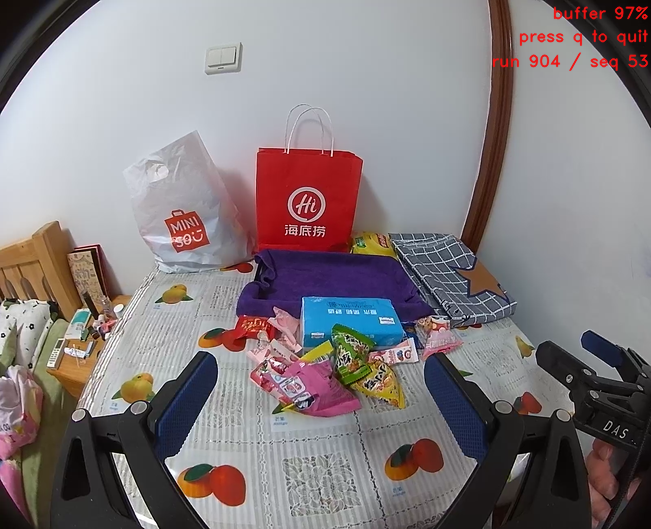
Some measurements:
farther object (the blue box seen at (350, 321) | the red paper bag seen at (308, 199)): The red paper bag.
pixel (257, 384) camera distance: 12.2 inches.
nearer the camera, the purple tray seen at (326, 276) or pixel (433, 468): Pixel (433, 468).
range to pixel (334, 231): 23.2 inches.
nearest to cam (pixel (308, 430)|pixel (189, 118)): Pixel (308, 430).
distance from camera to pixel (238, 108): 18.7 inches.
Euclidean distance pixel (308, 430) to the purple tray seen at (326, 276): 14.3 inches.
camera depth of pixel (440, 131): 22.5 inches.
